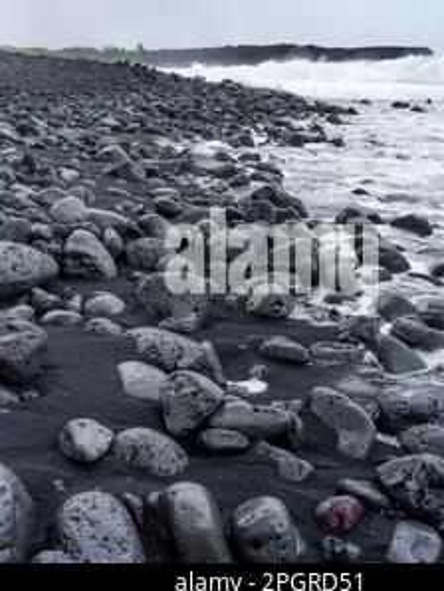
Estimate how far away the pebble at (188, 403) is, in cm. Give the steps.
Opposite edges: (183, 370), (183, 436)
Physical size ≈ 21.2 cm
Apparent size = 436 - 370 = 66 px
Focal length ≈ 780 px
Distance = focal length * physical size / apparent size = 780 * 21.2 / 66 = 250.5 cm
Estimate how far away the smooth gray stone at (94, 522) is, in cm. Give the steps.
Opposite edges: (55, 529), (137, 530)
Physical size ≈ 20.2 cm
Apparent size = sqrt((137 - 55)^2 + (530 - 529)^2) = 82 px
Distance = focal length * physical size / apparent size = 780 * 20.2 / 82 = 192.1 cm
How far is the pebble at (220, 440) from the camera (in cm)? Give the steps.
Opposite edges: (196, 440), (250, 442)
Physical size ≈ 16.8 cm
Apparent size = sqrt((250 - 196)^2 + (442 - 440)^2) = 54 px
Distance = focal length * physical size / apparent size = 780 * 16.8 / 54 = 242.7 cm
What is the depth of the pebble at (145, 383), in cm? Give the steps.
Opposite edges: (118, 375), (167, 375)
Physical size ≈ 17.2 cm
Apparent size = 167 - 118 = 49 px
Distance = focal length * physical size / apparent size = 780 * 17.2 / 49 = 273.8 cm
